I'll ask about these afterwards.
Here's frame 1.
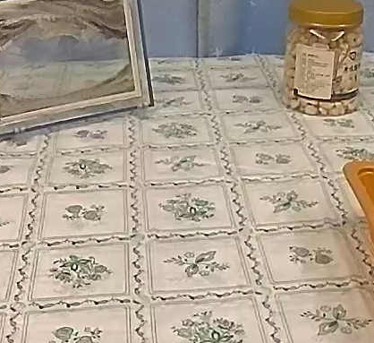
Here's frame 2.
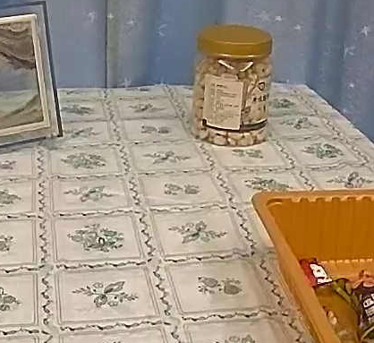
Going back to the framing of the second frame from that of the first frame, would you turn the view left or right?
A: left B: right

B

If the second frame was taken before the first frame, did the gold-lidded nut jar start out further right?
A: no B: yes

A

